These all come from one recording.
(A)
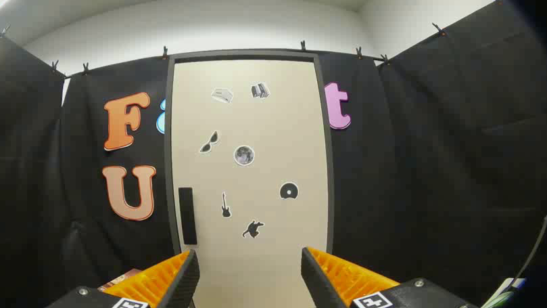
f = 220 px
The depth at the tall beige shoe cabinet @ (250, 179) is 45.8 cm.
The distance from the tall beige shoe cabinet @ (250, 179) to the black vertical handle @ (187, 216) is 16.1 cm.
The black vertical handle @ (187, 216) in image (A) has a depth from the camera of 41.7 cm.
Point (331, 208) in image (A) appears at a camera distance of 48.6 cm.
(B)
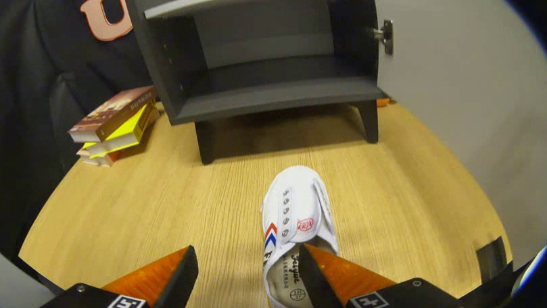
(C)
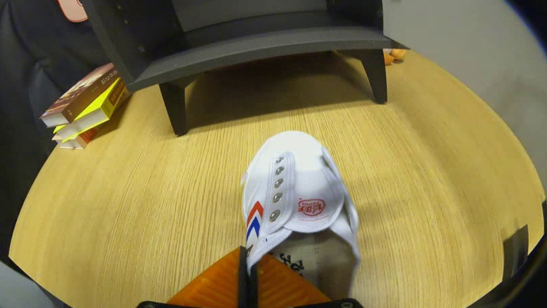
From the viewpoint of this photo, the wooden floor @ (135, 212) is 23.6 cm away.
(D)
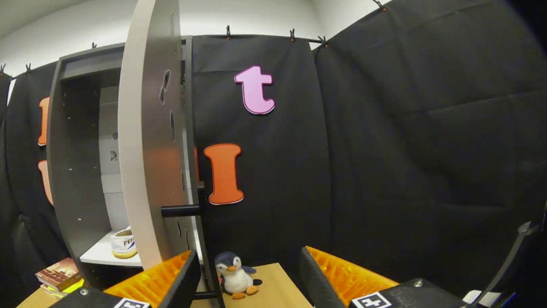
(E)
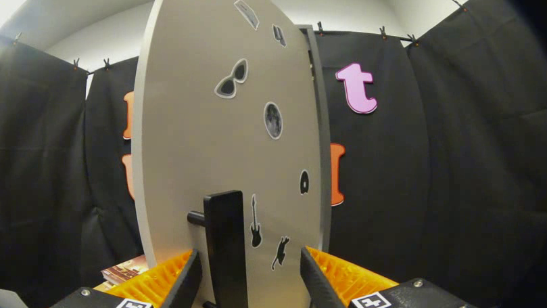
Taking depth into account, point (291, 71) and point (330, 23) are 155.4 cm apart.
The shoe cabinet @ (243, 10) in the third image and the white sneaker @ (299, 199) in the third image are 53.6 cm apart.
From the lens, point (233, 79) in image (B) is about 45.1 cm away.
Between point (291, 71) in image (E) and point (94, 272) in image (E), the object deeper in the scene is point (94, 272) in image (E).
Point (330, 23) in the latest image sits 141.9 cm from the camera.
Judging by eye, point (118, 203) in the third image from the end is 24.8 cm from the camera.
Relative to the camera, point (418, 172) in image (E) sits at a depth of 93.2 cm.
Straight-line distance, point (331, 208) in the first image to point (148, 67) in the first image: 113.5 cm.
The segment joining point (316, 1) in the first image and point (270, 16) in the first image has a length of 69.4 cm.
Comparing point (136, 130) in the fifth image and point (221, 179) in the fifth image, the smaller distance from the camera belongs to point (136, 130) in the fifth image.
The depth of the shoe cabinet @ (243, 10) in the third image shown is 43.4 cm.
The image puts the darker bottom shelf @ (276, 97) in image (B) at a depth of 34.3 cm.
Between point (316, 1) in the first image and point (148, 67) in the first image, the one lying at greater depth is point (316, 1) in the first image.
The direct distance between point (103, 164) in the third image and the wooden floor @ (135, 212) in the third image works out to 16.0 cm.
